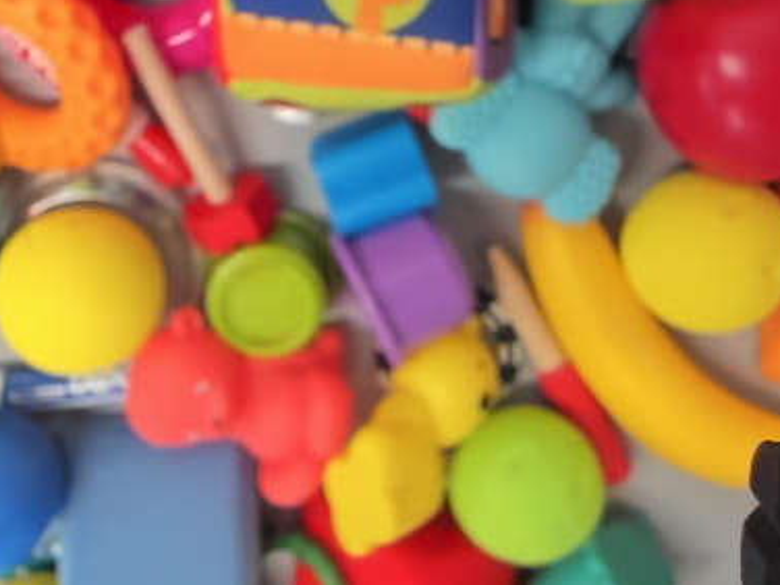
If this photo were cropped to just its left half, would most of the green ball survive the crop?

no

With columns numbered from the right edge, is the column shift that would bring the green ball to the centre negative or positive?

positive

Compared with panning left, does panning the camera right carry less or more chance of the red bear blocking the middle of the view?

less

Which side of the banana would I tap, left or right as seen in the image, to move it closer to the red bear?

right

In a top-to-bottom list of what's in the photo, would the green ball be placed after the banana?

yes

